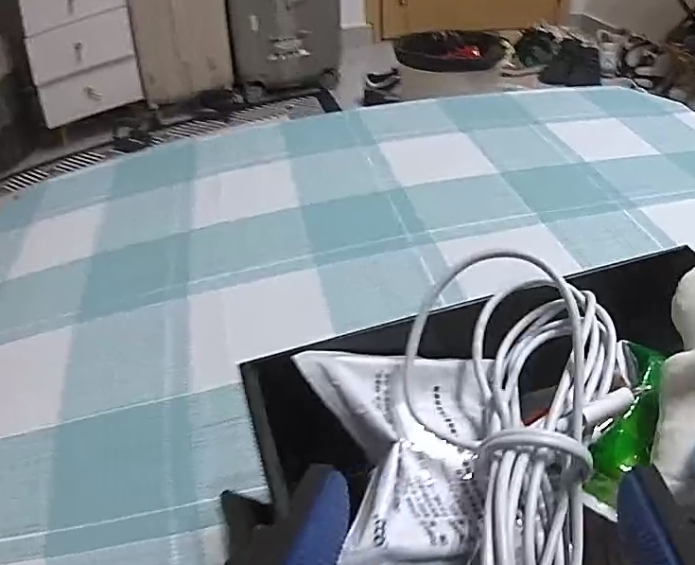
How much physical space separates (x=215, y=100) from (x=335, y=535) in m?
1.85

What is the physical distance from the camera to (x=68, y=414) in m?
0.27

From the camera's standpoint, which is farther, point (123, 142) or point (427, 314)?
point (123, 142)

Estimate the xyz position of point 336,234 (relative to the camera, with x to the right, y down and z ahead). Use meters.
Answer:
(-0.007, -0.030, 0.362)

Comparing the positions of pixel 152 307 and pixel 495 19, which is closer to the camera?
pixel 152 307

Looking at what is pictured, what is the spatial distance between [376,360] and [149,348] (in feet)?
0.56

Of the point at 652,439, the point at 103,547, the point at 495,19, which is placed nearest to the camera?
the point at 652,439

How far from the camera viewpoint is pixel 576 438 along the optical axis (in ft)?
0.45

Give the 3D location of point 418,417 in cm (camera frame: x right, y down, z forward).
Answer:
(1.9, 3.8, 15.9)

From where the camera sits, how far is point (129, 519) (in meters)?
0.22

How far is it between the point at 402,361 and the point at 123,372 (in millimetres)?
174

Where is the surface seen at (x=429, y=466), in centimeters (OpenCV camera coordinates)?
(2.1, 5.0, 15.1)

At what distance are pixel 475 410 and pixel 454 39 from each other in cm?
128.8

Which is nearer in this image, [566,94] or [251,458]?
[251,458]

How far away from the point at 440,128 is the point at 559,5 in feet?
7.53

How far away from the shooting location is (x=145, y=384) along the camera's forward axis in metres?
0.28

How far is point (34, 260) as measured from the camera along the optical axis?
1.262 feet

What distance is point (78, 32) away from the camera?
153.6cm

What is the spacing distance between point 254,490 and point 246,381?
74mm

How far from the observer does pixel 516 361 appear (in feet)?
0.57

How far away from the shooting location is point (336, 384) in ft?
0.54

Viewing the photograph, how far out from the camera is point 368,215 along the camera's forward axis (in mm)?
377

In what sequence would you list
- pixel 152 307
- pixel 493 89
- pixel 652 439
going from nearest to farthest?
pixel 652 439
pixel 152 307
pixel 493 89
